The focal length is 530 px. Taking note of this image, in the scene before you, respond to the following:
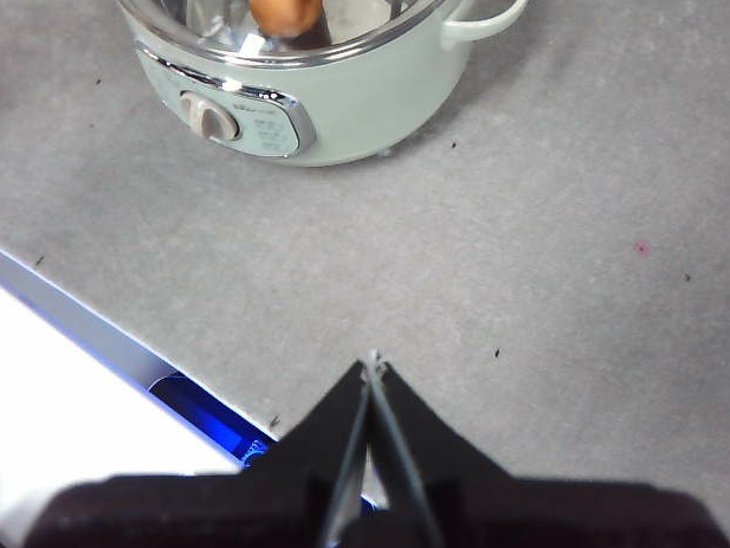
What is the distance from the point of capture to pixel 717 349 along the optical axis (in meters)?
0.368

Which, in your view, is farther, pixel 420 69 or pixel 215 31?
pixel 215 31

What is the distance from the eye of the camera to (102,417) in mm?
381

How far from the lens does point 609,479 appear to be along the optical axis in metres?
0.351

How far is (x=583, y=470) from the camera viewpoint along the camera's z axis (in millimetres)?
353

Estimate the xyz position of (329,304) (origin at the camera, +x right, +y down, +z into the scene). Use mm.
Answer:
(-26, 23, 395)

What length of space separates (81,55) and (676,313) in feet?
1.714

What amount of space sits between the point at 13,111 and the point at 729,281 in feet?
1.904

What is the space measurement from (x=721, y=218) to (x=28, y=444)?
1.719ft

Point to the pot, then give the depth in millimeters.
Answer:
(343, 104), 333 millimeters

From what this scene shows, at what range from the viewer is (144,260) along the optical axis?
0.412 m

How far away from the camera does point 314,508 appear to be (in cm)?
6.1

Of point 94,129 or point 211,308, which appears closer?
point 211,308

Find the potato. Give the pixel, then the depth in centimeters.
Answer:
[286, 8], 36.2 centimeters

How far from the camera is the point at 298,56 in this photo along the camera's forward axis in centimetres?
29.9

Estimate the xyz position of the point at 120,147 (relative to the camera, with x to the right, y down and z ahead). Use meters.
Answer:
(-0.199, -0.103, 0.440)

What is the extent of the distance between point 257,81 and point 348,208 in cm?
13.0

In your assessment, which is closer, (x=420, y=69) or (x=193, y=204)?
(x=420, y=69)

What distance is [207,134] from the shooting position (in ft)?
1.127
